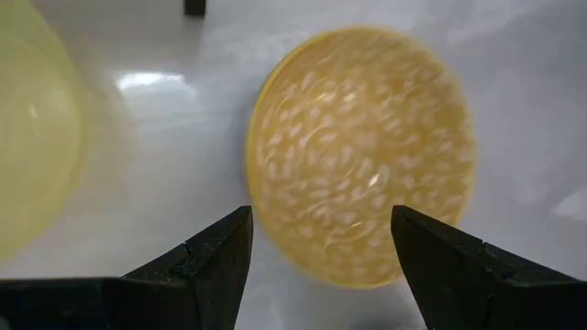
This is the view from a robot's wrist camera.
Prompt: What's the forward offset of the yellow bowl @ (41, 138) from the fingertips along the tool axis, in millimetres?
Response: 65 millimetres.

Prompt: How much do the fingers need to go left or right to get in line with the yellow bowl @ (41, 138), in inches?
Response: 6.1 inches to the left.

